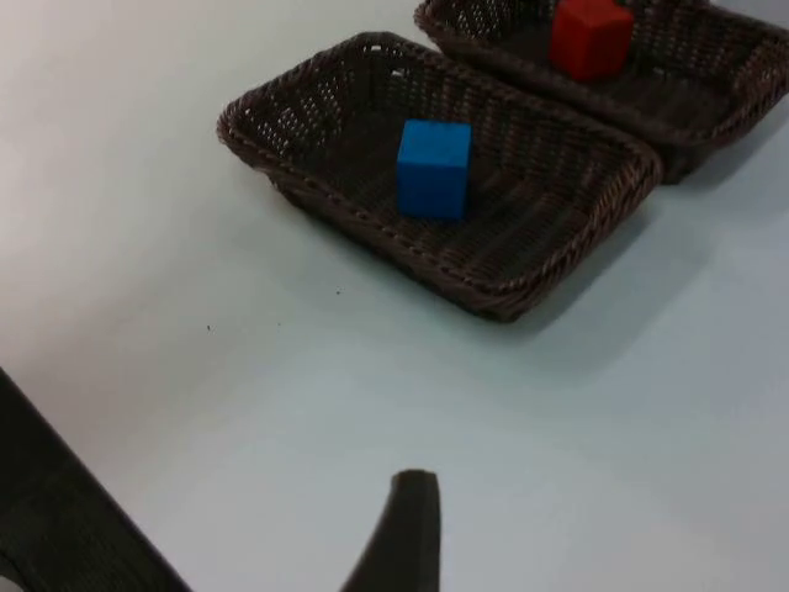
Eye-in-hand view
Going straight from the blue cube at (434,153) to the red cube at (593,30) covers 20.6 cm.
From one end to the other, the blue cube at (434,153) is roughly 7.0 cm.
To grasp the blue cube at (434,153), the gripper must open about 5.0 cm.
Depth comparison of the red cube at (593,30) and the blue cube at (434,153): the farther is the red cube.
